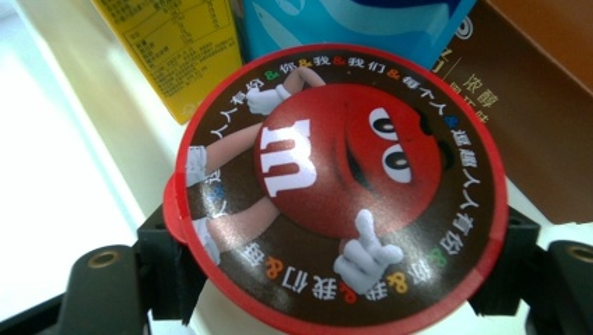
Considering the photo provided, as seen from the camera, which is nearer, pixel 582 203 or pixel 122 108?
pixel 582 203

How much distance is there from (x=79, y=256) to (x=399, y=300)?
0.463ft

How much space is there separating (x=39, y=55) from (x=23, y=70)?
12 millimetres

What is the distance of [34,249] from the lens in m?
0.135

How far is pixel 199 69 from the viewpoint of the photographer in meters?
0.131

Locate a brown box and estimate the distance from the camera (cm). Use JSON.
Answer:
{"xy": [537, 119], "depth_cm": 11.9}

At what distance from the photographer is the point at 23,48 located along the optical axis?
0.168m

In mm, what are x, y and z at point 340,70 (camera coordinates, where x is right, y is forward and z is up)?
(12, 82, 26)

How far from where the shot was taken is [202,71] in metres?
0.133

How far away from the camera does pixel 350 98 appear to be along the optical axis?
7.7 centimetres

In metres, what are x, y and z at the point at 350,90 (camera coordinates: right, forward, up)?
(0.014, 0.078, 0.020)

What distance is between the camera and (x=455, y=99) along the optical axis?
7.8cm

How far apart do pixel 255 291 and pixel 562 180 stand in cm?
13.8

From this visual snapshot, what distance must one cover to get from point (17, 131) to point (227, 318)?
0.464 feet

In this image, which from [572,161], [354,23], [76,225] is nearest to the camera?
[354,23]

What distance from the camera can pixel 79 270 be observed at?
61 mm

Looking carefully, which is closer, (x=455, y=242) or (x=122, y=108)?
(x=455, y=242)

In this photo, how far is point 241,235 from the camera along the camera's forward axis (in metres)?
0.063
